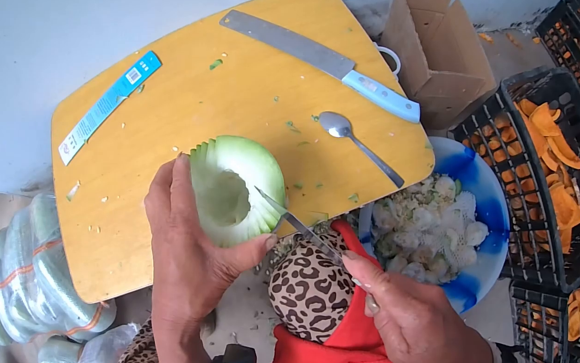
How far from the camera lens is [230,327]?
2.020ft

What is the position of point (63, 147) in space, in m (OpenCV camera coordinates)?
(-0.410, -0.073, 0.396)

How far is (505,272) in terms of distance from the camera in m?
0.552

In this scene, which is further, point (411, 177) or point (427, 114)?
point (427, 114)

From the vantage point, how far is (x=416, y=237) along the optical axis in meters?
0.556

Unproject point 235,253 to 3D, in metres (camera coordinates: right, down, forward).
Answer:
(-0.045, 0.059, 0.224)

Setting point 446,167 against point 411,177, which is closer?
point 411,177

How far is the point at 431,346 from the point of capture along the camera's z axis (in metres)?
0.168

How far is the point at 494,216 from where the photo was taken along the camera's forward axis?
53.5 centimetres

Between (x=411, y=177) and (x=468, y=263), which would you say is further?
(x=468, y=263)

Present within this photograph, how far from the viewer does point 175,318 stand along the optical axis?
0.621 ft

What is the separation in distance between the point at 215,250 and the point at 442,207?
548 millimetres

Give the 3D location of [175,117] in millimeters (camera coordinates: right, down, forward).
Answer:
(-170, -99, 397)

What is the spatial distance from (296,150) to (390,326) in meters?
0.248

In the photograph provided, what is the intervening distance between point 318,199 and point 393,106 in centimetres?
16.3

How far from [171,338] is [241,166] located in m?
0.166

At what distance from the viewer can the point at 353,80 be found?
373 millimetres

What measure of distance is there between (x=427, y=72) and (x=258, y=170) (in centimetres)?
37.5

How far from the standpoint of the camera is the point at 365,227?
1.682 ft

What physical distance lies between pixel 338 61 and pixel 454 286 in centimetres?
53.2

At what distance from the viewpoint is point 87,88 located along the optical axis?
418mm
